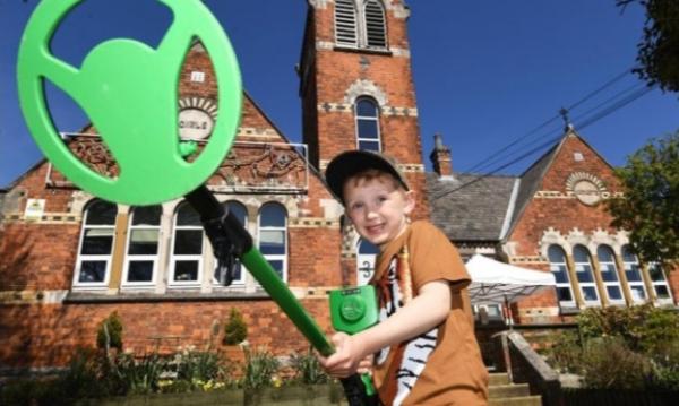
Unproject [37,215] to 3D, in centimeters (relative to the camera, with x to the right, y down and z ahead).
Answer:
(-738, 30, 1084)

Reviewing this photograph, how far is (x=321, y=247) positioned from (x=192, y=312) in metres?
3.57

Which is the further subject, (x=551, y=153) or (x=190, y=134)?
(x=551, y=153)

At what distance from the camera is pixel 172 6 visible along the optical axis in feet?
4.11

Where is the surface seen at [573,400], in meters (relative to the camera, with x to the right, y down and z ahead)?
(4.48, 3.80, 8.49)

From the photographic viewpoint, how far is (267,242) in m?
11.9

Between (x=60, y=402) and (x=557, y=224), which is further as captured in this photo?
(x=557, y=224)

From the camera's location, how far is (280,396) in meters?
7.38

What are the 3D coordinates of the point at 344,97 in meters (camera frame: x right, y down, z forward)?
(0.17, -3.43, 14.42)

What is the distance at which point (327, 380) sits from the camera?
8484 millimetres

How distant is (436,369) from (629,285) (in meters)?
16.8

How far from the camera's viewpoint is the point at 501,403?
8.07 metres

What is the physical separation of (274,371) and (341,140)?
7.37 m

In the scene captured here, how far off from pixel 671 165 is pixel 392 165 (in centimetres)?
1204

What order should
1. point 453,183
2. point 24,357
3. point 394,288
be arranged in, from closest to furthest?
1. point 394,288
2. point 24,357
3. point 453,183

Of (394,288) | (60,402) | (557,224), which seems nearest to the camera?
(394,288)

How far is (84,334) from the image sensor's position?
10.1 metres

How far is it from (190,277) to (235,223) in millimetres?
10666

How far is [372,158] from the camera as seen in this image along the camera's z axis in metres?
2.05

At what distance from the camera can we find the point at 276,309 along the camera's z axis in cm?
1120

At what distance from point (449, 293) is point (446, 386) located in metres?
0.34

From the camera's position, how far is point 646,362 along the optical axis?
384 inches

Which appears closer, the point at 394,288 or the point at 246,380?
the point at 394,288
